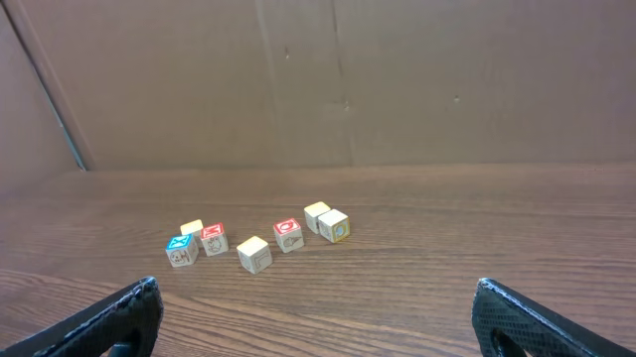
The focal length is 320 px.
Q1. Please tell me the depth of point 449,241 as seen from the camera. Give it in inches. No need to be exact. Answer in JSON.
A1. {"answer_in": 15}

Q2. For this image, determine the depth of point 194,137. Give it in inches. No need to be exact. Answer in JSON.
A2. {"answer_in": 30}

Q3. quick q: point 577,28 farther from cam than point 221,164? Answer in JSON.
A3. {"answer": false}

